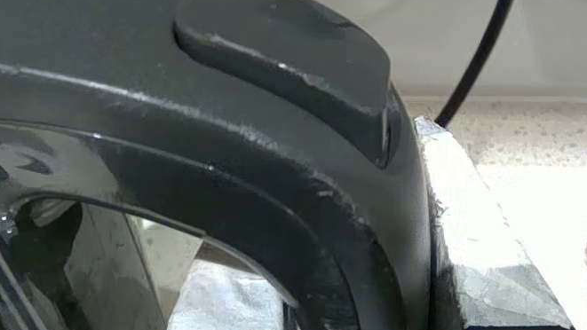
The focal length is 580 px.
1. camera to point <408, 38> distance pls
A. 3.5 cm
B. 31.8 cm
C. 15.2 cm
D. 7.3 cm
B. 31.8 cm
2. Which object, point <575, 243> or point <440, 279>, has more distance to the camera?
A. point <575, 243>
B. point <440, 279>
A. point <575, 243>
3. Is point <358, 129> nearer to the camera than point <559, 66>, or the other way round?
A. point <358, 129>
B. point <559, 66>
A. point <358, 129>
